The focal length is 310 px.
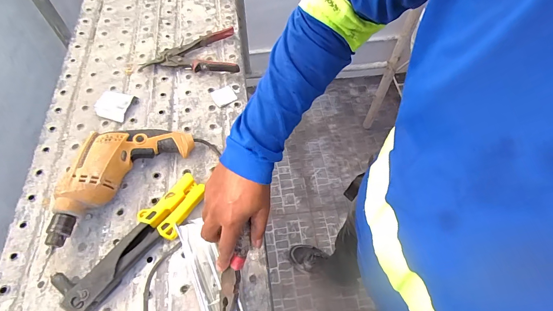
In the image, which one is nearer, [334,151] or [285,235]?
[285,235]

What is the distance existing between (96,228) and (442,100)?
52.8cm

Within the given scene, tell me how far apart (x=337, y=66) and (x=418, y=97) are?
0.145m

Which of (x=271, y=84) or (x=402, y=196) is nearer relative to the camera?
(x=402, y=196)

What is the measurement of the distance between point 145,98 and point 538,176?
65.8 centimetres

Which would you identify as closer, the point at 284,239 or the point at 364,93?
the point at 284,239

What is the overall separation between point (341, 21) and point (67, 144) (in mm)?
554

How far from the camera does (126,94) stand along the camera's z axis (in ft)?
2.090

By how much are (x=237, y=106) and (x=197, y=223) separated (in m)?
0.264

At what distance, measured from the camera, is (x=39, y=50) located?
999mm

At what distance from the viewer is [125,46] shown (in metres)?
0.746

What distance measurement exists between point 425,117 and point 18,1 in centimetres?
122.9

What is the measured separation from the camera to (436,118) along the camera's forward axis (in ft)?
0.764

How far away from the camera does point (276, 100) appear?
1.190ft

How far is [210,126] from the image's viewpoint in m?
0.617

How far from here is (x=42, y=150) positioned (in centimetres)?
58.1

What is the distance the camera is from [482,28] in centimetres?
19.9

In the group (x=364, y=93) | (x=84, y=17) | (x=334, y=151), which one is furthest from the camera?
(x=364, y=93)

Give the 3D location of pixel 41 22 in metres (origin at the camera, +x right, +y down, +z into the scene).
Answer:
(-0.787, -0.445, 1.023)

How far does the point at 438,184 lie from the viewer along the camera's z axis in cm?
24.4

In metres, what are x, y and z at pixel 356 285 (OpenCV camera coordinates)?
(0.335, 0.544, 1.281)

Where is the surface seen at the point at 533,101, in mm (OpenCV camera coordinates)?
(142, -30, 170)

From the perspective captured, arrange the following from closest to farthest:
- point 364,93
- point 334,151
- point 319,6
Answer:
point 319,6
point 334,151
point 364,93
